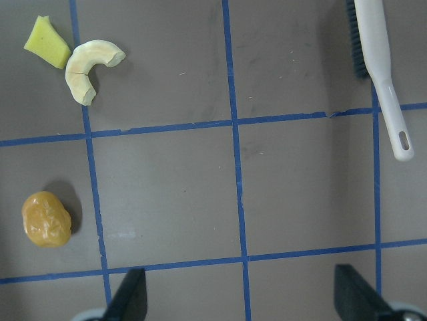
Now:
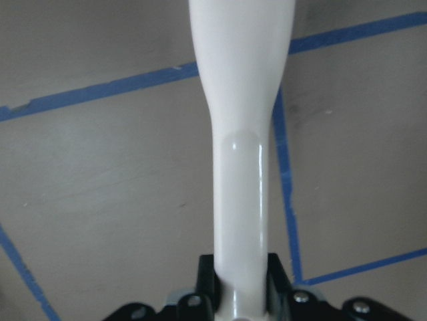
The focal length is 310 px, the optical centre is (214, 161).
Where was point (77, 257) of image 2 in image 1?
[126, 211]
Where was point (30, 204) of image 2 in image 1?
[114, 177]
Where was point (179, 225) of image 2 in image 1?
[182, 202]
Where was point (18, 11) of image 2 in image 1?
[136, 94]
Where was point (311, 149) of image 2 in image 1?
[253, 171]
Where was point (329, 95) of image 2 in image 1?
[261, 146]
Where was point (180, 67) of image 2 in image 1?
[194, 123]
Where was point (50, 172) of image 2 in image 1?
[128, 162]
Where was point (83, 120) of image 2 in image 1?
[149, 140]
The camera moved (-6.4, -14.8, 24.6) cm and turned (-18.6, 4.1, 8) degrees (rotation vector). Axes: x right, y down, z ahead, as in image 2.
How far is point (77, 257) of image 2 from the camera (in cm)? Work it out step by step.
Match in image 1: (126, 211)
Lens distortion: small
Corrected for the turn = (126, 211) rotated by (18.6, -4.1, -8) degrees = (103, 123)
Parallax in y = 123 - 257 = -134 px
Pixels from centre = 123 - 161 = -38 px
Depth = (focal length * move down - pixels from centre * move ahead) / parallax = (310 * (-14.8) - (-38) * 24.6) / (-134) = (-4588 - (-934.8)) / (-134) = -3653.2 / (-134) = 27.3 cm
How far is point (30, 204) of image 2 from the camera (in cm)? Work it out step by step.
Match in image 1: (114, 177)
Lens distortion: small
Corrected for the turn = (114, 177) rotated by (18.6, -4.1, -8) degrees = (81, 90)
Parallax in y = 90 - 204 = -114 px
Pixels from centre = 90 - 161 = -71 px
Depth = (focal length * move down - pixels from centre * move ahead) / parallax = (310 * (-14.8) - (-71) * 24.6) / (-114) = (-4588 - (-1746.6)) / (-114) = -2841.4 / (-114) = 24.9 cm
